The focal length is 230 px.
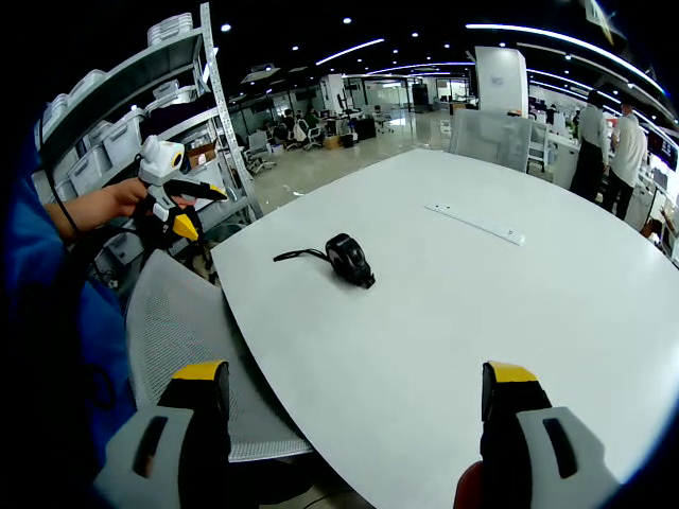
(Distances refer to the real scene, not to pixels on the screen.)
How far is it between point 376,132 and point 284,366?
5.591 metres

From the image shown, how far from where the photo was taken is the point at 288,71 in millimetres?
4486

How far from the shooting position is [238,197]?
1184 millimetres

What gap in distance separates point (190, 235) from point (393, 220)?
48.1cm

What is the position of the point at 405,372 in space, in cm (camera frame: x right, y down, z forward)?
(8.3, 16.2, 28.9)

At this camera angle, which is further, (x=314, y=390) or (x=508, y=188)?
(x=508, y=188)

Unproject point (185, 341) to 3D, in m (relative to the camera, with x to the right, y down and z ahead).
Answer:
(-0.254, 0.127, 0.267)

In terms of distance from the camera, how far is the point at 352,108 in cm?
492.5

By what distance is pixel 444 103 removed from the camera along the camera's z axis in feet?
15.932

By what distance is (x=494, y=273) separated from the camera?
15.21 inches

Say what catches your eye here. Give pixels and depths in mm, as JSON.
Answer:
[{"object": "white power strip", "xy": [474, 223], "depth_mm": 519}, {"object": "black tape measure", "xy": [349, 258], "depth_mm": 408}]

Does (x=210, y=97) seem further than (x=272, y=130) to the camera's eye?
No

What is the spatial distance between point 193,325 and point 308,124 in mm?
5579

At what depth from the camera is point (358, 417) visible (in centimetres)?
25.1

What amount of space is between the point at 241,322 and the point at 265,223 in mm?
410

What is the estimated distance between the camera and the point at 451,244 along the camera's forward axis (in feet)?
1.554

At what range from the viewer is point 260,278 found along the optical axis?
0.512 meters

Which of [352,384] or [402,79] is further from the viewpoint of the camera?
[402,79]
